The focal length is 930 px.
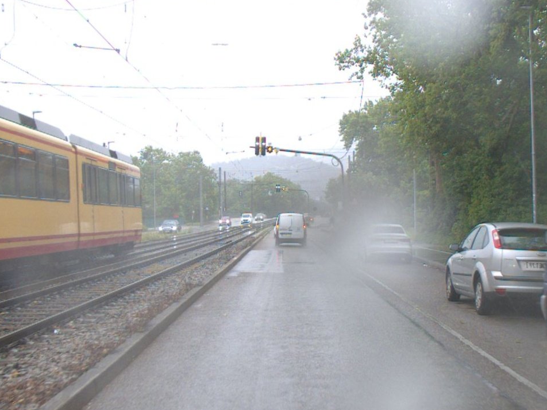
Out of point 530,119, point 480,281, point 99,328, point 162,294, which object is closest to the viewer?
point 99,328

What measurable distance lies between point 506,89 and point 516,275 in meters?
31.6

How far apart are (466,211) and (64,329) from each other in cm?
3569

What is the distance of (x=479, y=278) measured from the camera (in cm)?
1576

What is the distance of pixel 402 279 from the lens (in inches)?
933

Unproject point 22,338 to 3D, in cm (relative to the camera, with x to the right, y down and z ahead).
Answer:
(-312, 158, 1165)

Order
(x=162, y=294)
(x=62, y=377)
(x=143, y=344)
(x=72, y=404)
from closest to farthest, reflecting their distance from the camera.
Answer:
(x=72, y=404), (x=62, y=377), (x=143, y=344), (x=162, y=294)

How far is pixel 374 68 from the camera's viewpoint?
58.8 meters

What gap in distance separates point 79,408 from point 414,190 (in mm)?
55983

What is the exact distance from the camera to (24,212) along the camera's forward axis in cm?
2097

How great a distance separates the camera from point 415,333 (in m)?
12.6

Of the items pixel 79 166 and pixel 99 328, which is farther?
pixel 79 166

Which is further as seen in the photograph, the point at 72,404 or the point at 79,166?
the point at 79,166

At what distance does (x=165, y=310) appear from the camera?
46.0 feet

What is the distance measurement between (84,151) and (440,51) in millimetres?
18500

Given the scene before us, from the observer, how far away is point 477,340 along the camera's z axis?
11.9m

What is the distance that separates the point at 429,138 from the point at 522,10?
1552 cm

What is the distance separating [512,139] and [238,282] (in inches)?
972

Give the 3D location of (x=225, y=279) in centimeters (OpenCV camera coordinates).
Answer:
(-119, 177, 2316)

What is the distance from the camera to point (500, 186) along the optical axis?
39.8 meters

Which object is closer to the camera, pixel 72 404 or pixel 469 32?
pixel 72 404

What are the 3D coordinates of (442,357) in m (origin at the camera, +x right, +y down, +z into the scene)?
(1.92, 1.65, 10.45)

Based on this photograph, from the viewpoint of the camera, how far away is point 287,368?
31.6ft
